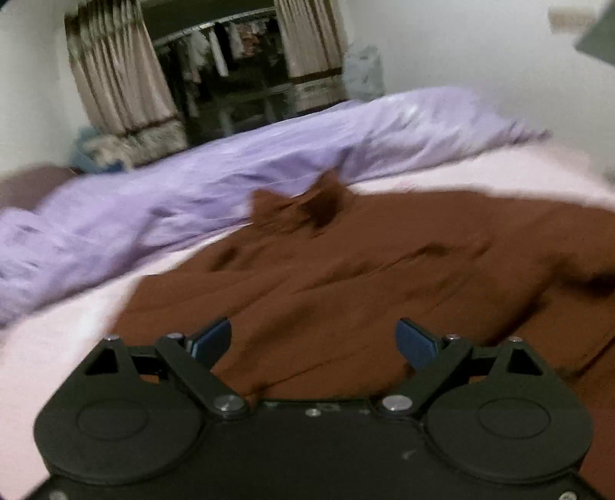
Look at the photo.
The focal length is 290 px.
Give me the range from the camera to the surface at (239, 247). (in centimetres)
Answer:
34.1
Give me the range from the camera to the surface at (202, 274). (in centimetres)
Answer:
31.2
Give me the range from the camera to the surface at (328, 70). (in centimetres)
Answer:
216.0
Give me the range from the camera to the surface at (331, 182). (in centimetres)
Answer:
38.4
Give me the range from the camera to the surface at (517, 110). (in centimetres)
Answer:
102.6
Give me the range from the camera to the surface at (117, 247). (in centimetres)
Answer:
43.3
